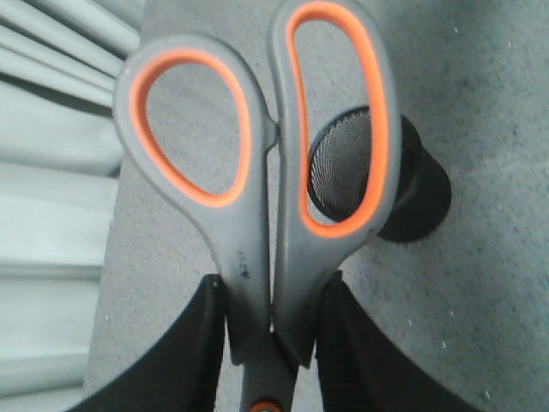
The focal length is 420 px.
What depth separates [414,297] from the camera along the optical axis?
34.9cm

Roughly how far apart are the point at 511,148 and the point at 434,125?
0.067m

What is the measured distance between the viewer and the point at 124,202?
0.606 meters

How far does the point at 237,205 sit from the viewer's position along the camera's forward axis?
0.359 feet

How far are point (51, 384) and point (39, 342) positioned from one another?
7.0 cm

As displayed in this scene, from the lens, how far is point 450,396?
6.5 centimetres

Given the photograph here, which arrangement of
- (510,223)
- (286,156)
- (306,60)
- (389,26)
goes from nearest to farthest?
(286,156), (510,223), (389,26), (306,60)

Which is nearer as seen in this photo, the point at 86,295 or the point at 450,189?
the point at 450,189

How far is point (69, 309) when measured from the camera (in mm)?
556

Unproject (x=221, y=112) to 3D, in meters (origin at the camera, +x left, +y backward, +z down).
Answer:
(0.069, -0.547, -0.099)

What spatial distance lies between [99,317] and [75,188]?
0.575 ft

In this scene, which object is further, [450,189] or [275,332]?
[450,189]

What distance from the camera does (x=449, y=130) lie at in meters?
0.372

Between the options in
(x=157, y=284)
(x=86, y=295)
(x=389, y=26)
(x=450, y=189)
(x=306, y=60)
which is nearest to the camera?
(x=450, y=189)

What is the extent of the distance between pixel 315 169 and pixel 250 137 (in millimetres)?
214

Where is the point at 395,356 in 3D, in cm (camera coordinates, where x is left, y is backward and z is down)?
(-2.2, -7.8, 3.1)

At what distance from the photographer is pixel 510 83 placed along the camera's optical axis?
0.354 metres

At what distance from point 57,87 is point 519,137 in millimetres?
570

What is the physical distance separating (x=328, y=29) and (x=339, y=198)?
257 mm

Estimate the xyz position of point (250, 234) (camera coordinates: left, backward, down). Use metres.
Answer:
(0.006, -0.109, 0.012)

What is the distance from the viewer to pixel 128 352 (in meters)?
0.519

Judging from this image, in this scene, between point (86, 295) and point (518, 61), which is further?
point (86, 295)

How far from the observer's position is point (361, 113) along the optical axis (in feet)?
1.025
